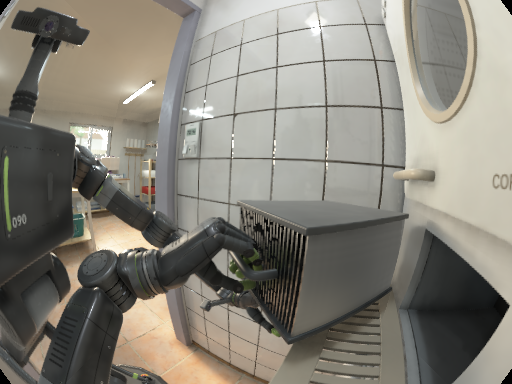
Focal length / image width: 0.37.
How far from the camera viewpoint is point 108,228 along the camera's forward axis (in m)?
2.731

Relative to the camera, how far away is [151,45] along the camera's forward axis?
133.1 centimetres

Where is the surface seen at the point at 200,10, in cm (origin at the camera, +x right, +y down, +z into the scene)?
(-31.9, -104.5, 68.3)

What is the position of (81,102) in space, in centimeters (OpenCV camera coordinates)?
(-346.3, -177.6, 225.3)

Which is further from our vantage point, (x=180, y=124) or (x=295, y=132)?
(x=180, y=124)

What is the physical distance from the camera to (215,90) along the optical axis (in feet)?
2.212

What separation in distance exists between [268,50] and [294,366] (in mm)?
838

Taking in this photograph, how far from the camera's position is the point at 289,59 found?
51.5 cm

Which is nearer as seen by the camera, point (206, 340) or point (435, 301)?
point (435, 301)

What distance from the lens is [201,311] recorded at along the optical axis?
82.0 cm

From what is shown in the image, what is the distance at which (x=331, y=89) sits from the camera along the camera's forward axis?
463mm

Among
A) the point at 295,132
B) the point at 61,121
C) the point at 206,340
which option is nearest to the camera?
the point at 295,132

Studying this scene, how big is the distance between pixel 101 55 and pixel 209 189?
228.9 centimetres

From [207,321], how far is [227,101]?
1.053 metres

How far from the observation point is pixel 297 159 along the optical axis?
1.758 ft

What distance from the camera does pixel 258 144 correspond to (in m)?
0.595

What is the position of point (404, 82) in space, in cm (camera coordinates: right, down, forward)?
(31.7, -23.4, 26.2)

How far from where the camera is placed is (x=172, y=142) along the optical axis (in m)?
0.759

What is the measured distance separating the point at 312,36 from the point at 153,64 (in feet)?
7.267

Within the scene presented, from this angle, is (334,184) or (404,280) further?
(334,184)

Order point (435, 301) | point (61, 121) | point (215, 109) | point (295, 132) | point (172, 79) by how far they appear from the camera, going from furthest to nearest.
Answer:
point (61, 121)
point (172, 79)
point (215, 109)
point (295, 132)
point (435, 301)

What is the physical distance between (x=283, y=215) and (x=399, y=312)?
32.4cm

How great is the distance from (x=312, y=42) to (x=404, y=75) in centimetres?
35.6
